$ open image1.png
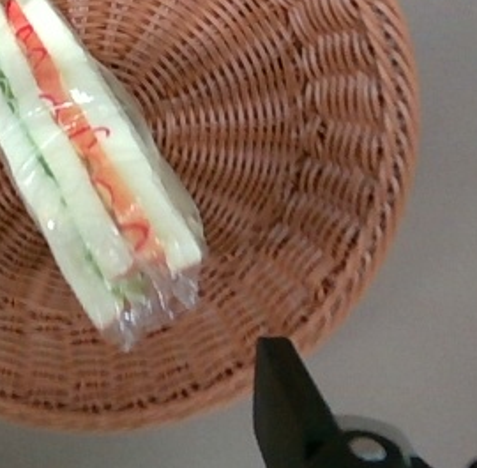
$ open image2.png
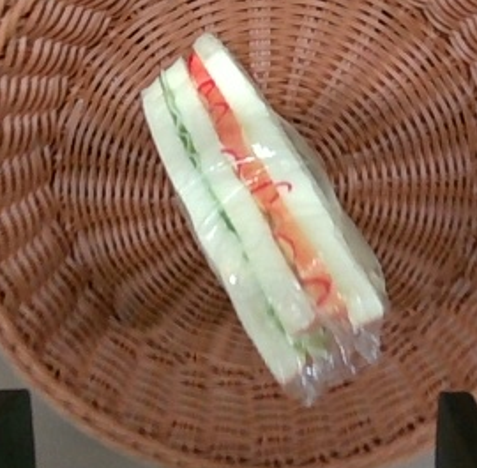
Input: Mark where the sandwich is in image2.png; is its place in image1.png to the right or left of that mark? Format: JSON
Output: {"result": "left"}
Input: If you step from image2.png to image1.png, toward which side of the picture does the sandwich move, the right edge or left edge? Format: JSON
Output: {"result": "left edge"}
